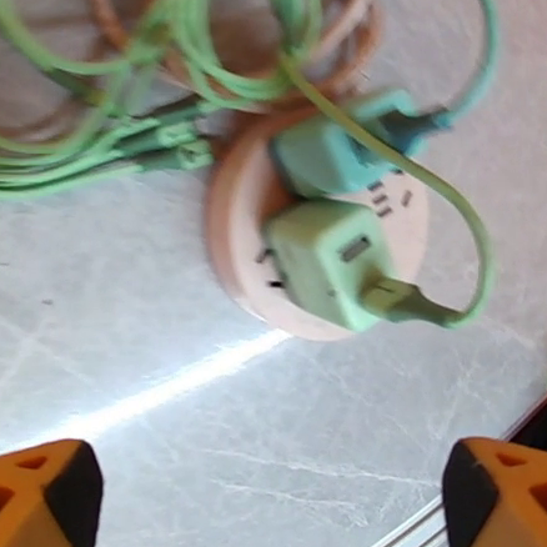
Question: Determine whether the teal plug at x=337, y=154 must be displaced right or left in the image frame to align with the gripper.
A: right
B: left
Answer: B

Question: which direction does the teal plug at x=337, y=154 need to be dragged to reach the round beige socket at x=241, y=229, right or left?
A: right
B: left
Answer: B

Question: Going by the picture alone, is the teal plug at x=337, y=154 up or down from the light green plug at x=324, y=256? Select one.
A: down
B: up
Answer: B

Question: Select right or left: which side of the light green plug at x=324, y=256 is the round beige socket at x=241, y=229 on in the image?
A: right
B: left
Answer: B

